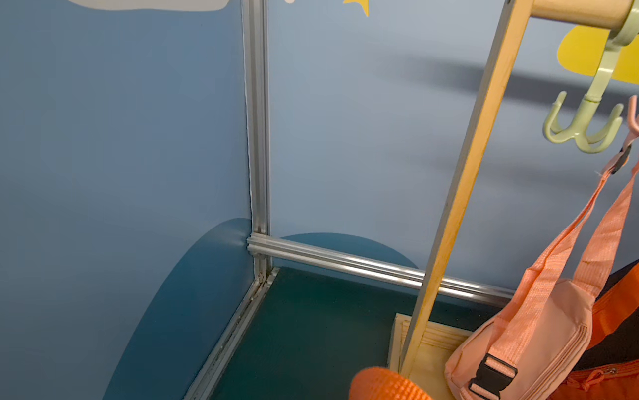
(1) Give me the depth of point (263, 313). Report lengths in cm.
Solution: Roughly 66.3 centimetres from the viewpoint.
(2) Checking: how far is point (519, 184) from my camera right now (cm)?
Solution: Roughly 59.0 centimetres.
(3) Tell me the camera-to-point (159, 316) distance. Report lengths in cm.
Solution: Around 47.8 centimetres.
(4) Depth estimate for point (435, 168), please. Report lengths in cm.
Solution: About 61.6 centimetres.
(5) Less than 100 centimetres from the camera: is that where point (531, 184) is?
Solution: yep
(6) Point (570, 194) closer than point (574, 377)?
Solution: nope
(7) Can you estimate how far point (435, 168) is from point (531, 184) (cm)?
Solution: About 17.9 centimetres apart.
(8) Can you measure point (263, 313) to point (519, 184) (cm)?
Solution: My estimate is 54.3 centimetres.
